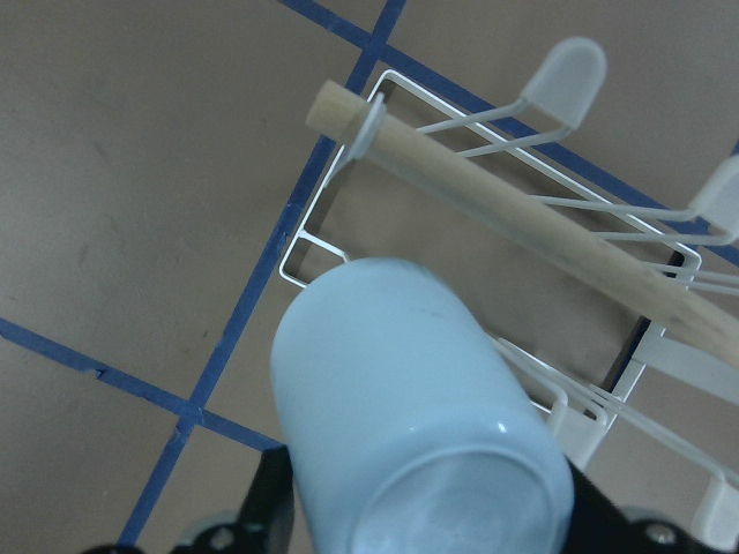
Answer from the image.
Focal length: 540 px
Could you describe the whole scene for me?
A smooth, pale blue cup-like object fills the lower middle of the view, with dark gripper parts around it. Behind it is a white wire rack with upturned prongs, and a light wooden rod runs diagonally across the rack. The surface below is brownish and crossed by blue lines.
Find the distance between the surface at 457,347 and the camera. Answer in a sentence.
The camera is separated from the surface at 457,347 by 13.4 cm.
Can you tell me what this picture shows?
A pale blue cup-like object is held by a black gripper near a white wire rack, above a brownish surface marked with blue lines.
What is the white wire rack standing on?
a brownish surface with blue lines
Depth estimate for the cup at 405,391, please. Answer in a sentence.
Seen from the camera, the cup at 405,391 lies at a depth of 12.1 cm.
